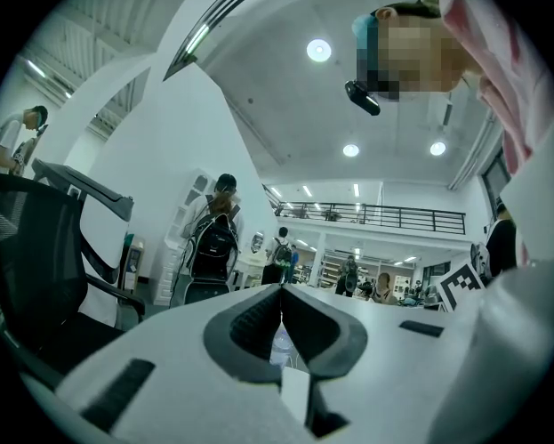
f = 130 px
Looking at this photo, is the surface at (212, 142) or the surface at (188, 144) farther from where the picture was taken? The surface at (212, 142), by depth.
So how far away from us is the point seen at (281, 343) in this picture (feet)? About 1.1 ft.
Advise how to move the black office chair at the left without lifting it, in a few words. Pull it gently by the armrest
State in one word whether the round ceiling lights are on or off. On
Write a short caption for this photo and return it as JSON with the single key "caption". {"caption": "Wide-angle view past a black gripper over a white table in a busy, high-ceilinged hall"}
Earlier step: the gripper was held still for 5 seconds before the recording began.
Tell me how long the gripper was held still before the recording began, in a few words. 5 seconds
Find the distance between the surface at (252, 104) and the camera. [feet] Looks like 12.9 ft.
